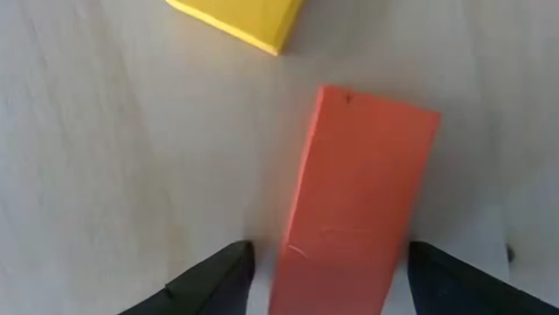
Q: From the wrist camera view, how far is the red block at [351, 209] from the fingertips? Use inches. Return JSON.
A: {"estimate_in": 1.0}
